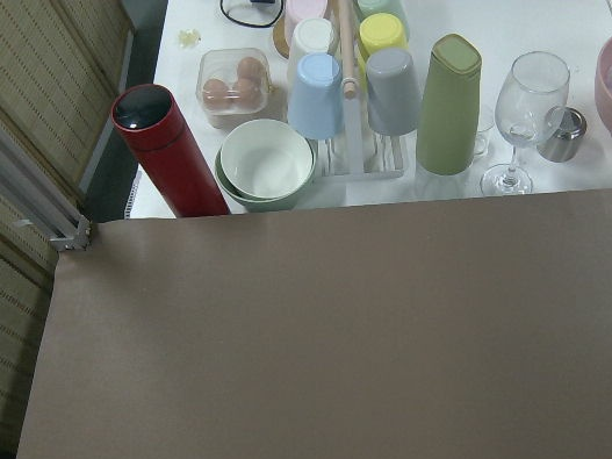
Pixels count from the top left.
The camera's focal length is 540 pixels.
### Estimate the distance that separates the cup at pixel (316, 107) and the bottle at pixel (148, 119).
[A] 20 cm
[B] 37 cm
A

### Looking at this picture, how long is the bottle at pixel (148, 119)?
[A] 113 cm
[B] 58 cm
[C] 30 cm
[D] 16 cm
D

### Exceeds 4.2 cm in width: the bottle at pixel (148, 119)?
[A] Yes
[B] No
A

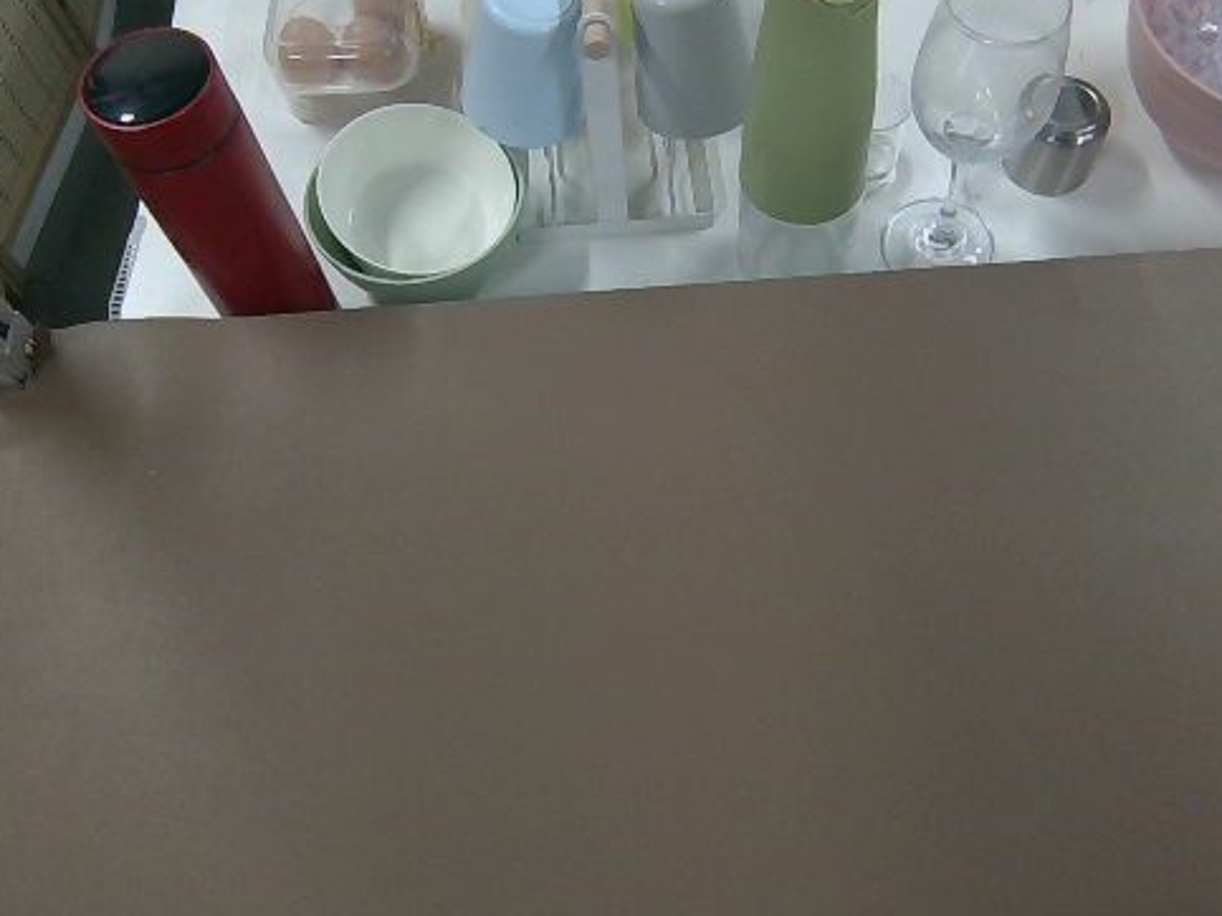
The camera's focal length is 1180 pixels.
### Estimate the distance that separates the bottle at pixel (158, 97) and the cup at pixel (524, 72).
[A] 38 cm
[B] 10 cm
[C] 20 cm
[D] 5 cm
C

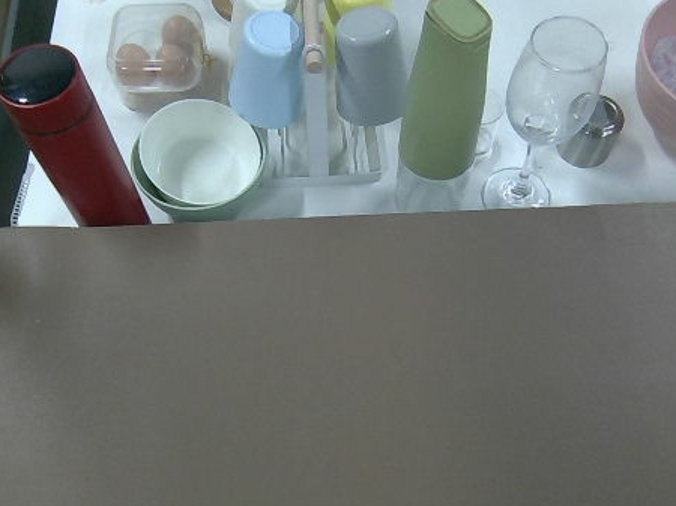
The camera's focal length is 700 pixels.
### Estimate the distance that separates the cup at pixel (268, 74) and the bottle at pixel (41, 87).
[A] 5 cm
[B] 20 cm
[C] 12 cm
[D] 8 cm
B

